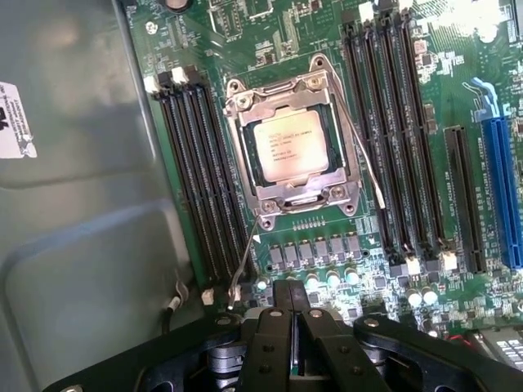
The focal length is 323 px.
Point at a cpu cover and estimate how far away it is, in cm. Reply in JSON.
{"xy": [282, 89], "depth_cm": 19.8}
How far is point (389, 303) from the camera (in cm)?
21.4
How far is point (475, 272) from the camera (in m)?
0.192
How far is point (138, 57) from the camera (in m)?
0.219
